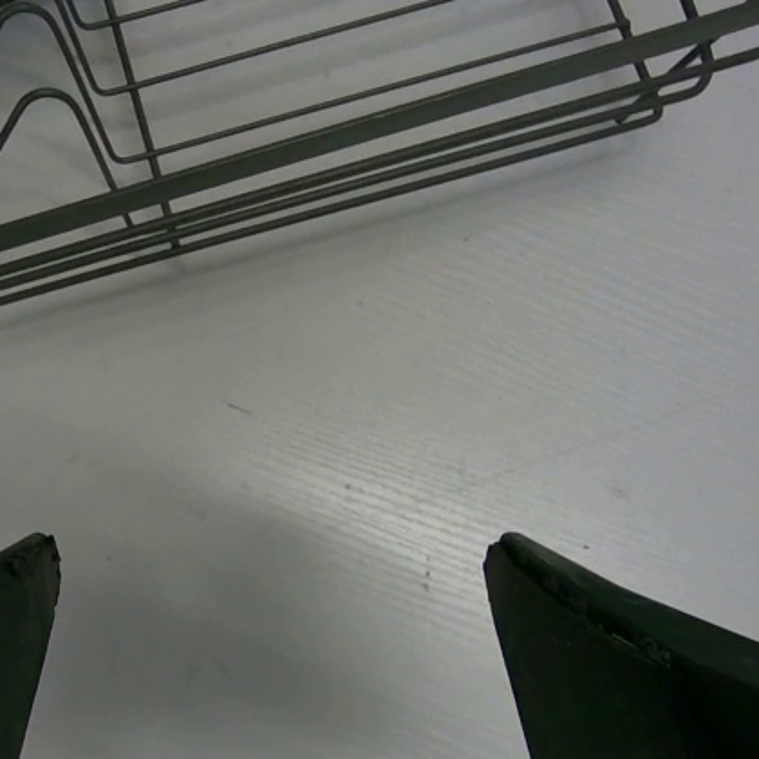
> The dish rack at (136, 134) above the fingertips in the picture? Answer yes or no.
yes
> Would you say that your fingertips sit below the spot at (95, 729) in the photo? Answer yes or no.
no
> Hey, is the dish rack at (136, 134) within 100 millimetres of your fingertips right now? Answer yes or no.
no
